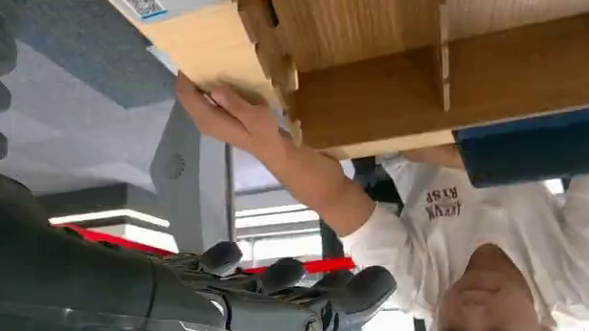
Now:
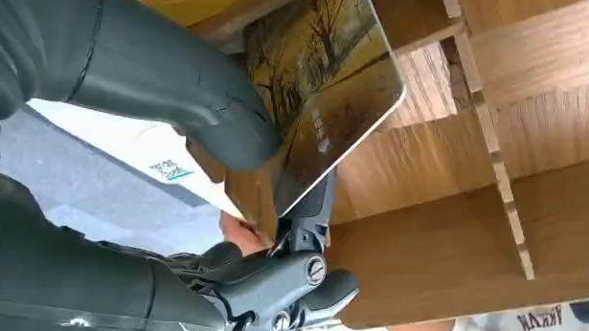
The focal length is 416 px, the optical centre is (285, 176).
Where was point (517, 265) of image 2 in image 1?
[439, 98]
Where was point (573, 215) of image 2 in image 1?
[484, 65]
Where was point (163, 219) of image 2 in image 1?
[92, 121]
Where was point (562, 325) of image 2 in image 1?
[459, 215]
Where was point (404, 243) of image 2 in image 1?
[353, 85]
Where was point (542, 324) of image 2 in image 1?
[444, 214]
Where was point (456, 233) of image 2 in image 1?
[395, 78]
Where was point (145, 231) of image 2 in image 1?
[71, 133]
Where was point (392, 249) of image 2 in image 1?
[342, 89]
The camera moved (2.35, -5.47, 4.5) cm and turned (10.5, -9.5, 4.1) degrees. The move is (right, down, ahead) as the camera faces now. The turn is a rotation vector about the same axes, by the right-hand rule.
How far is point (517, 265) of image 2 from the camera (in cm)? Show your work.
Same point in image 1: (439, 98)
Lens distortion: small
Without the rotation = (439, 98) rotated by (-10.5, 9.5, -4.1) degrees = (515, 158)
Parallax in y = 158 - 265 = -107 px
Pixels from centre = 158 - 176 = -18 px
Depth = (focal length * move down - pixels from centre * move ahead) / parallax = (416 * (-5.47) - (-18) * 4.5) / (-107) = (-2275.52 - (-81)) / (-107) = -2194.52 / (-107) = 20.5 cm
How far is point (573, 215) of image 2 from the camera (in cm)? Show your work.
Same point in image 1: (484, 65)
Lens distortion: small
Without the rotation = (484, 65) rotated by (-10.5, 9.5, -4.1) degrees = (561, 120)
Parallax in y = 120 - 215 = -95 px
Pixels from centre = 120 - 176 = -56 px
Depth = (focal length * move down - pixels from centre * move ahead) / parallax = (416 * (-5.47) - (-56) * 4.5) / (-95) = (-2275.52 - (-252)) / (-95) = -2023.52 / (-95) = 21.3 cm
